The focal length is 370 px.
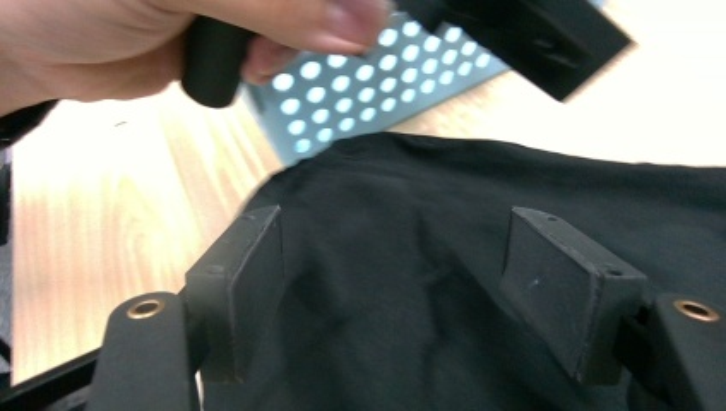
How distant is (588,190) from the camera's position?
7.98 inches

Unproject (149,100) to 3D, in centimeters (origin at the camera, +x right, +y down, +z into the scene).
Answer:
(-16.5, -8.1, 28.6)

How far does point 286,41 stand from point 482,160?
0.497 feet

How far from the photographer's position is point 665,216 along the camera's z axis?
18.9cm

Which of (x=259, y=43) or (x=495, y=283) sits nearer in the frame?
(x=259, y=43)

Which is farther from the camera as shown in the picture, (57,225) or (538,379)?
(57,225)

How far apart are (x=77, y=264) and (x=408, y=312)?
18.6cm

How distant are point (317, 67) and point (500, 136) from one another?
0.13 m

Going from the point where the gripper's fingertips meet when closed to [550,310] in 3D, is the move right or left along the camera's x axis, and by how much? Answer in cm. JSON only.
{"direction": "right", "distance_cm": 3.2}

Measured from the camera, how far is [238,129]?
0.26m

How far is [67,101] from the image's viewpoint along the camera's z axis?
0.29 metres

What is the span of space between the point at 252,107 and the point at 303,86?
30 mm

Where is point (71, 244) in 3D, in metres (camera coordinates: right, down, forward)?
(-0.171, 0.023, 0.217)

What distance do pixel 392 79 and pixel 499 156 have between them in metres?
0.08

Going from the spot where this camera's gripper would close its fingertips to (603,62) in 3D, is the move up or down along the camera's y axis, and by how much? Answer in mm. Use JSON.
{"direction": "up", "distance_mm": 42}

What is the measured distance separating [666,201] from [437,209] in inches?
4.67

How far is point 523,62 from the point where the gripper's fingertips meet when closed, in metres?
0.06

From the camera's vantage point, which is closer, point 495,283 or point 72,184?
point 495,283

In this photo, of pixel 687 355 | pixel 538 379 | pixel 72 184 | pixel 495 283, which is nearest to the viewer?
pixel 687 355

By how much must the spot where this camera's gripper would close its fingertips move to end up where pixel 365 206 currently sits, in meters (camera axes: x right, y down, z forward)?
(-0.007, -0.006, 0.097)

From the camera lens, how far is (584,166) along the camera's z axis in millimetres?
209

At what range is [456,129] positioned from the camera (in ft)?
0.80

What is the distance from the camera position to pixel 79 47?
0.10 metres

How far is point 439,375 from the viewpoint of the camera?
16.0 centimetres

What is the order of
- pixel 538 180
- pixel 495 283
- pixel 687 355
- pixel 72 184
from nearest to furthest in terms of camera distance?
pixel 687 355
pixel 495 283
pixel 538 180
pixel 72 184

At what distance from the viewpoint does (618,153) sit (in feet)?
0.73

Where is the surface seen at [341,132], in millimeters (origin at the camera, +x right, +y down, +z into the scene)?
(-13, -44, 226)
